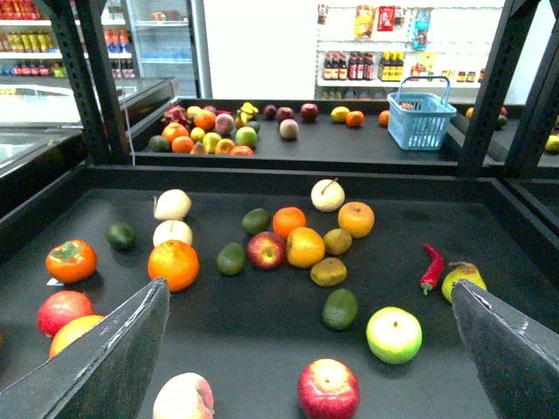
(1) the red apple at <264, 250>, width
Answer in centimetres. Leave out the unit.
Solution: 7.8
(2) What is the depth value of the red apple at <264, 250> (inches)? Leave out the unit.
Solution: 28.0
